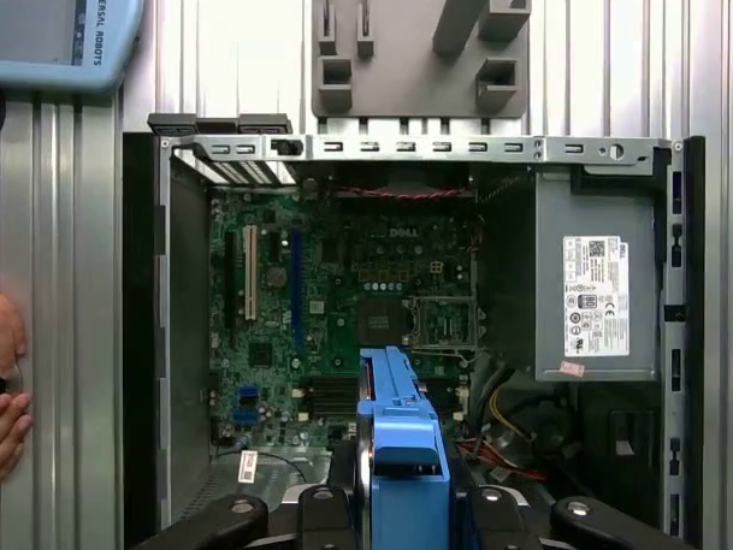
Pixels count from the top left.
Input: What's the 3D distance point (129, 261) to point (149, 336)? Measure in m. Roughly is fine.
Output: ~0.05 metres
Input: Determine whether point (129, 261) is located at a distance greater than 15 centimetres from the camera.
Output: Yep
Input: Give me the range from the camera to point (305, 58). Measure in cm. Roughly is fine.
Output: ~46 centimetres
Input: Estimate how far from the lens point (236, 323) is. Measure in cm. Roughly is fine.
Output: ~44 centimetres
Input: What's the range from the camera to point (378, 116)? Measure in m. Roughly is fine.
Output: ~0.46 metres
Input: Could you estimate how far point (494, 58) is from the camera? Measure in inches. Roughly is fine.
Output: ~16 inches
